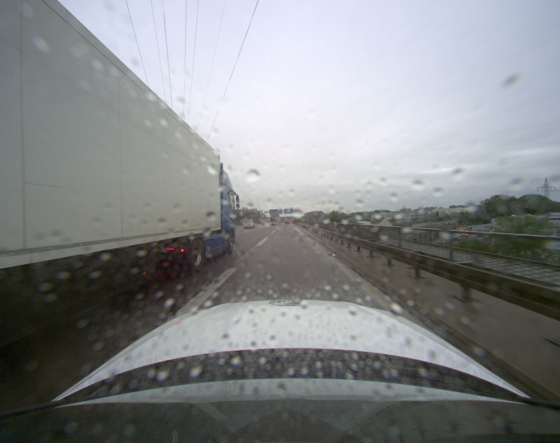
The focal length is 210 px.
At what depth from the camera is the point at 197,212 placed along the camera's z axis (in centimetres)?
609

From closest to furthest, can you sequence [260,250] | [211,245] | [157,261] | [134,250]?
[134,250]
[157,261]
[211,245]
[260,250]

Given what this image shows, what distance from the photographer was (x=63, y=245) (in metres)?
2.46

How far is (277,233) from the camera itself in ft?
76.9

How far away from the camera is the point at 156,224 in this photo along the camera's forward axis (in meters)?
4.13

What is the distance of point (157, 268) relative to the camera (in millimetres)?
3872

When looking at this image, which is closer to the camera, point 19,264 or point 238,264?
point 19,264

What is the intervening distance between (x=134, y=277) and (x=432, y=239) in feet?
22.4

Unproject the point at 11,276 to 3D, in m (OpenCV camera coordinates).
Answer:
(-2.42, 0.48, 1.95)

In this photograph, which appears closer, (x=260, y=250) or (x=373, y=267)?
(x=373, y=267)

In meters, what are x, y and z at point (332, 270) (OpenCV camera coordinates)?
(1.55, 1.43, 6.23)

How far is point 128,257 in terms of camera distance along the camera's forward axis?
347 centimetres

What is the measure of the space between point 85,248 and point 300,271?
4888 millimetres

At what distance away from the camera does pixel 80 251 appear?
8.70 ft

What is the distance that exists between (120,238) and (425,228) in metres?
6.88

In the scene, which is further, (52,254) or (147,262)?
(147,262)

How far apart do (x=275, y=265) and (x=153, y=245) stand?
13.5ft

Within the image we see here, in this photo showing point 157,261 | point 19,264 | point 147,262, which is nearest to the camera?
point 19,264

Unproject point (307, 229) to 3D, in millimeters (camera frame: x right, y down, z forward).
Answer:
(3812, 1038, 29869)

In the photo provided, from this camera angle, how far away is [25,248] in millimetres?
2180

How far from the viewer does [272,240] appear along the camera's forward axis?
16218 mm

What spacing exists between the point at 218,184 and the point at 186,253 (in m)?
3.55

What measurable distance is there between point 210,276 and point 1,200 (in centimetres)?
445
